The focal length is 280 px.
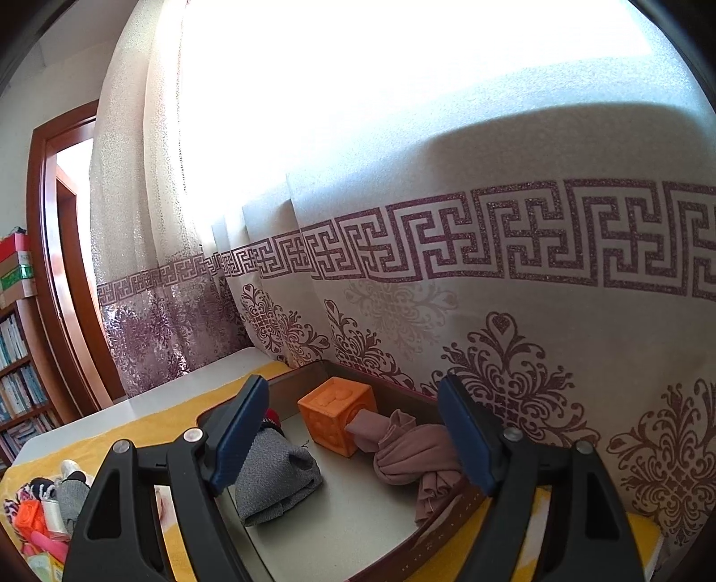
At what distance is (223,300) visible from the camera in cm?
61.5

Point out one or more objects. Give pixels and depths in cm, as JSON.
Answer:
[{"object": "orange cube", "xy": [336, 413], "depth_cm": 22.4}, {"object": "grey sock", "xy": [273, 479], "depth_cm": 17.2}, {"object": "mauve cloth", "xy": [407, 452], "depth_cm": 17.2}]

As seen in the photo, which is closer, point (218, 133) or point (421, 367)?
point (421, 367)

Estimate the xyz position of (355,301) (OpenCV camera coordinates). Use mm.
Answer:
(3, -4, 226)

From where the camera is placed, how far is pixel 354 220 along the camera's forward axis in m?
0.180

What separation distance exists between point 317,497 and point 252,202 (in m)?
0.331

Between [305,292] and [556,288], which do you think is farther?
[305,292]

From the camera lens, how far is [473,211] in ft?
0.434

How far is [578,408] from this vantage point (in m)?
0.110

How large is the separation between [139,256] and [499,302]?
0.715 m

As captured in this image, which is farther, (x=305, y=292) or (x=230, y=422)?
(x=305, y=292)

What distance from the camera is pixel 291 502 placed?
0.180 meters

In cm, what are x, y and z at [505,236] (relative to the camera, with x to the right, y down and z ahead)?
(7.9, -3.6, 12.3)

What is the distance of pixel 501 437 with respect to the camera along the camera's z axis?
0.227 feet

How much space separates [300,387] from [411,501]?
19.9 cm

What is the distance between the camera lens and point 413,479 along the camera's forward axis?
0.163 meters

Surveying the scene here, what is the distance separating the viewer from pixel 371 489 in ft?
0.627

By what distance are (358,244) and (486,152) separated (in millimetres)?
107
